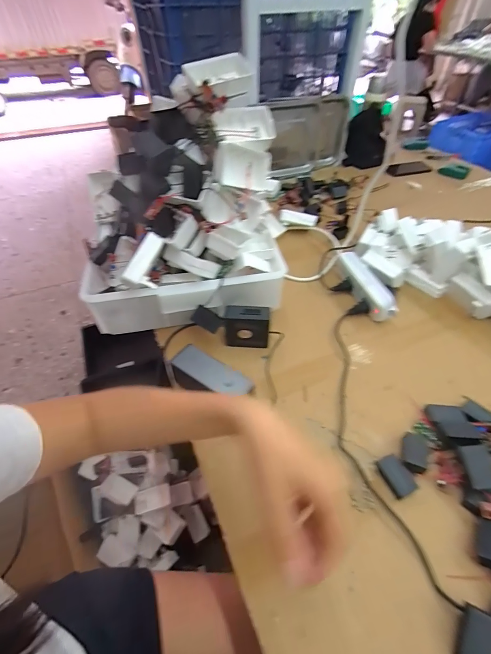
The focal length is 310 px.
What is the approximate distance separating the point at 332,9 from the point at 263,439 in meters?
1.197

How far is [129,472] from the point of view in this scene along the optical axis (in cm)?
87.5

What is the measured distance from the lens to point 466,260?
1.880ft

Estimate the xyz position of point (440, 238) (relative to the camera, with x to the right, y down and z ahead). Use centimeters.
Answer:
(36.3, -16.5, 58.3)

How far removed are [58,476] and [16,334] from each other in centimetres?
93.9

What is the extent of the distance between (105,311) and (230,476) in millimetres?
322

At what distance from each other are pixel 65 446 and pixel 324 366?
15.06 inches

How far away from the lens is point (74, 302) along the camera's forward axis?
1.616 m

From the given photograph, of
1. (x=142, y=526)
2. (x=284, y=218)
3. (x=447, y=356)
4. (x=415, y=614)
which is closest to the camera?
(x=415, y=614)

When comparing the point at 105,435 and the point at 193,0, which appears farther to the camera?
the point at 193,0

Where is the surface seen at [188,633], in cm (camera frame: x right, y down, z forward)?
(-7.8, 41.5, 42.4)

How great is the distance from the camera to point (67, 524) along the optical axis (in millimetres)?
821

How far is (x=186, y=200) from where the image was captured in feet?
1.580

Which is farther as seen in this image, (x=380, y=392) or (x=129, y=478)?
(x=129, y=478)

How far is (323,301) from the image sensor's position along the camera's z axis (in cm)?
61.9

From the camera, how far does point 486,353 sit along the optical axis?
539 mm

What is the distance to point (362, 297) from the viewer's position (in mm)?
595

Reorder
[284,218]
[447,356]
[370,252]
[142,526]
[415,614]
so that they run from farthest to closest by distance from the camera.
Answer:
[142,526]
[284,218]
[370,252]
[447,356]
[415,614]

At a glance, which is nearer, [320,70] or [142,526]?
[142,526]

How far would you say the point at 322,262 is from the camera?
68.6 cm

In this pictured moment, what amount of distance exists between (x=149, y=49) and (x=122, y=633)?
61.10 inches

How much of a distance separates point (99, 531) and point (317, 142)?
1.312m

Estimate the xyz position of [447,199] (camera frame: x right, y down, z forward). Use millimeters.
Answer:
(594, -375, 924)
